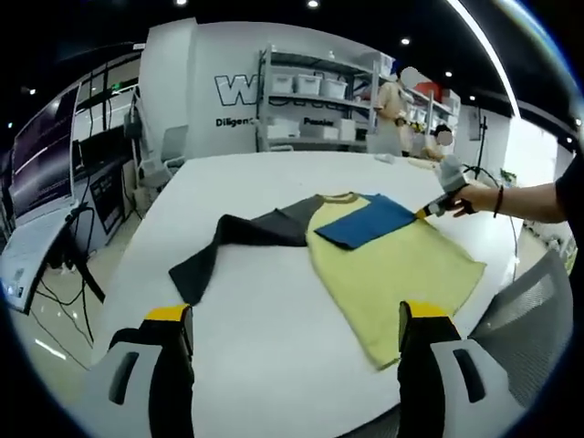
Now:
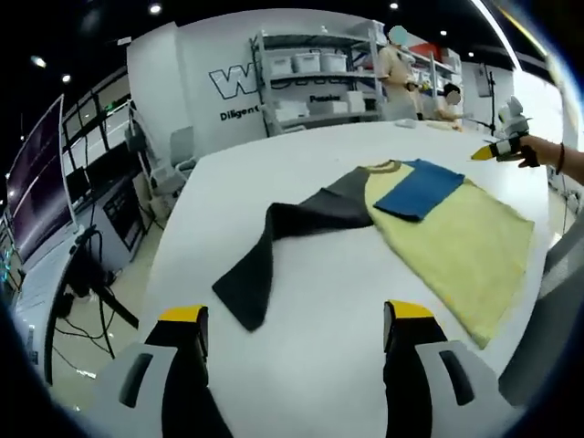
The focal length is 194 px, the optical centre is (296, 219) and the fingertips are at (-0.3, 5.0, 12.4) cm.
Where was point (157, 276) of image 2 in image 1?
[125, 260]
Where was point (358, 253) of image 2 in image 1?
[285, 267]
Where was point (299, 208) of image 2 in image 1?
[248, 223]
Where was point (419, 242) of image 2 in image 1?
[343, 267]
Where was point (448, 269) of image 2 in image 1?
[363, 295]
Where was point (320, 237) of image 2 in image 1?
[259, 249]
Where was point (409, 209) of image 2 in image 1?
[345, 238]
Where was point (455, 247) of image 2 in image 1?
[379, 277]
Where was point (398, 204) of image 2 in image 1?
[338, 233]
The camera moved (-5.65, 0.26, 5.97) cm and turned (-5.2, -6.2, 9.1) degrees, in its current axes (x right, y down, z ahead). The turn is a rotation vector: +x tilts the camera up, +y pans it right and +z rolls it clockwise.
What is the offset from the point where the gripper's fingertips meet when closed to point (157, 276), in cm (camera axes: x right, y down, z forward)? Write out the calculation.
Same point in image 1: (125, 260)
Lens distortion: too large to triangulate
Estimated depth ~ 24.9 cm
Right of the camera ~ -23.0 cm
Down from the camera ~ 9.6 cm
From the fingertips = (right, down, depth) - fingertips = (-23.0, 9.6, 24.9) - (-0.3, 5.0, 12.4) = (-22.7, 4.6, 12.5) cm
Would closing now pinch that exact spot? no
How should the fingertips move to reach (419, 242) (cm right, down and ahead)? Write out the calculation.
Same point in image 1: (343, 267)
Lens distortion: too large to triangulate
Estimated depth ~ 23.0 cm
Right of the camera ~ 17.1 cm
Down from the camera ~ 3.2 cm
From the fingertips = (right, down, depth) - fingertips = (17.1, 3.2, 23.0) - (-0.3, 5.0, 12.4) = (17.4, -1.8, 10.6) cm
Would closing now pinch that exact spot? no
